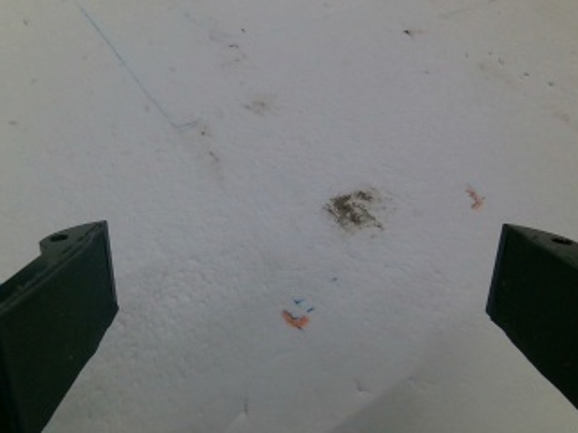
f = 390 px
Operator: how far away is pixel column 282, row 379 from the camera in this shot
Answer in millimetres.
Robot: 123 millimetres.
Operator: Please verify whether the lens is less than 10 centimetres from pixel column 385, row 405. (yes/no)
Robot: No.
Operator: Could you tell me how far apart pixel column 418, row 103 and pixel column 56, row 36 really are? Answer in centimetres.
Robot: 20.7 centimetres.
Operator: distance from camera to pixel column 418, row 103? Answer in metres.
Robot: 0.216 metres.
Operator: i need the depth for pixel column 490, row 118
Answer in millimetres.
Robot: 216 millimetres.
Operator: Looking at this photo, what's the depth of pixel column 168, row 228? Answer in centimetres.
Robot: 15.0 centimetres.
